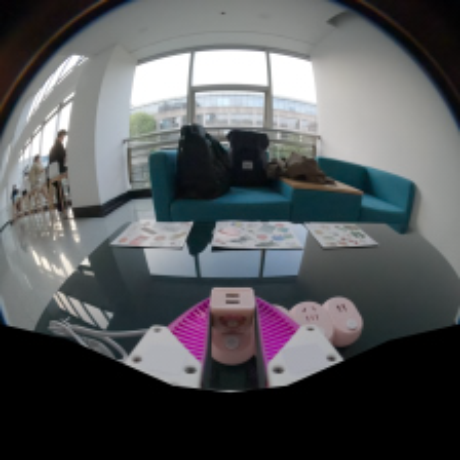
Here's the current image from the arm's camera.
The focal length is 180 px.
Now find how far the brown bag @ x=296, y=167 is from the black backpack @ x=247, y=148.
Approx. 0.43 m
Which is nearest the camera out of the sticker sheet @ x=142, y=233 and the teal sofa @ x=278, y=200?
The sticker sheet
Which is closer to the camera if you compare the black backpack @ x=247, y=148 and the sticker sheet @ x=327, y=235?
The sticker sheet
